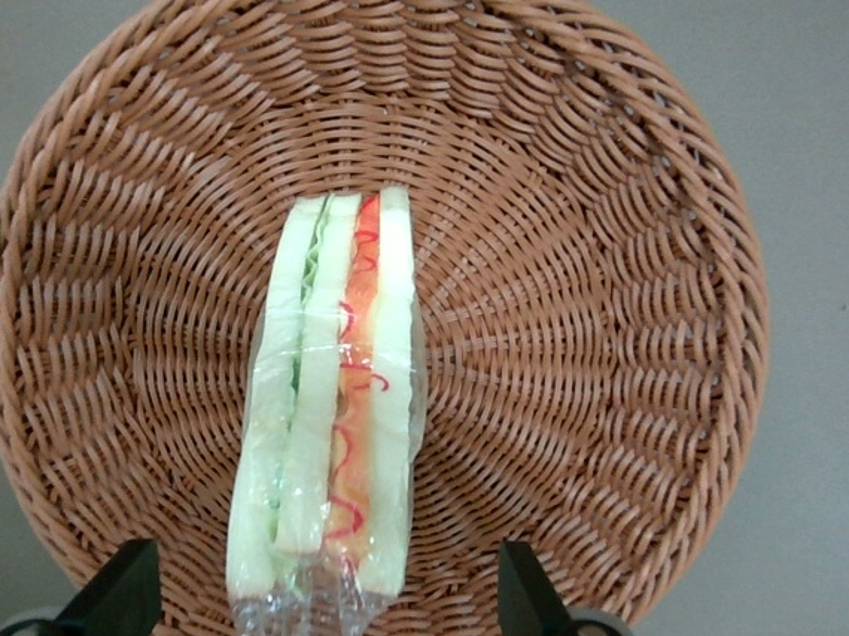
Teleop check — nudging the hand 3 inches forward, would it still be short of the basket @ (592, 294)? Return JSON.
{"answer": true}
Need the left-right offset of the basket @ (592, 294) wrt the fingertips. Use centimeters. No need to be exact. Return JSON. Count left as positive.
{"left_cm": -10}
